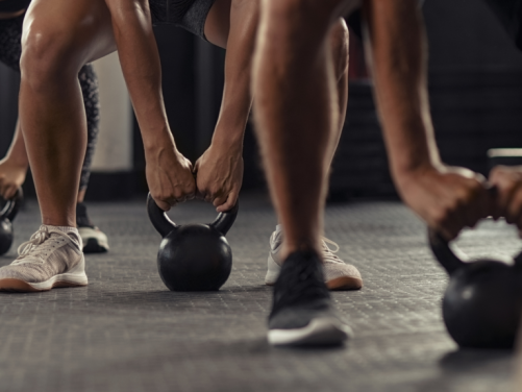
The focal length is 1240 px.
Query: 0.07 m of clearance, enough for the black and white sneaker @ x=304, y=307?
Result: no
